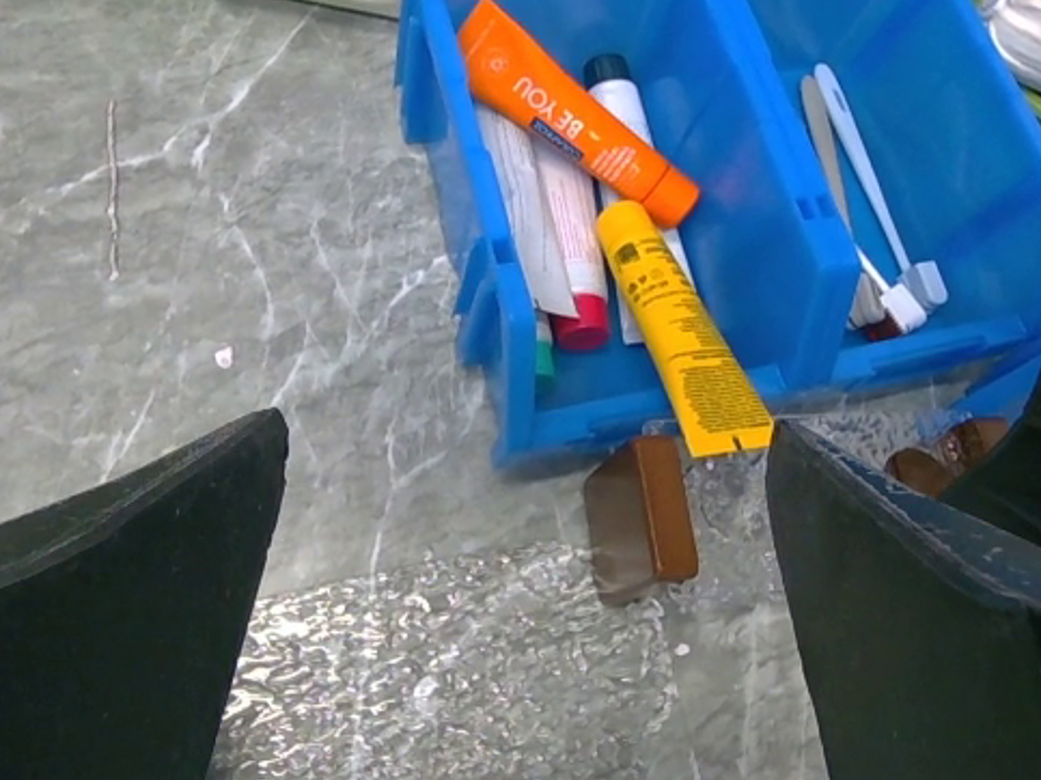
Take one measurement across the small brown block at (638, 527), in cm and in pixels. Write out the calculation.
Physical size ≈ 5.8 cm
Opposite edges: (625, 445), (649, 587)
Size in pixels = √((649 - 625)² + (587 - 445)²) = 144 px
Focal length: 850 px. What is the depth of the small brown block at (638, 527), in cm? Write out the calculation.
Distance from the camera = focal length · physical size / size in pixels = 850 · 5.8 / 144 = 34.2 cm
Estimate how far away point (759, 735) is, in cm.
39.1
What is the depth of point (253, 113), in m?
0.459
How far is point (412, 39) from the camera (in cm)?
39.4
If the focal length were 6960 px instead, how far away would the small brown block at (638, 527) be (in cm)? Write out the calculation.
Distance from the camera = focal length · physical size / size in pixels = 6960 · 5.8 / 144 = 280.3 cm
